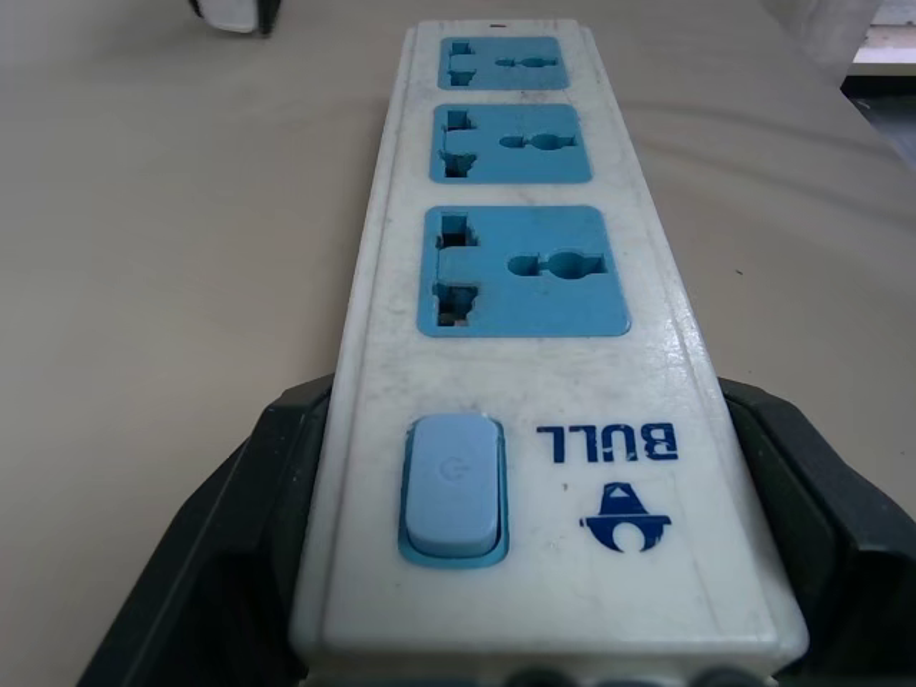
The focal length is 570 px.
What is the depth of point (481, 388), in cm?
7.7
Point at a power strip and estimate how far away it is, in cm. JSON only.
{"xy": [536, 500], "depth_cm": 6.8}
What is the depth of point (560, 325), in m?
0.085
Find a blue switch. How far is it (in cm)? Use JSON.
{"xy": [452, 493], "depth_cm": 6.6}
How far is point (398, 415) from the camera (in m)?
0.075
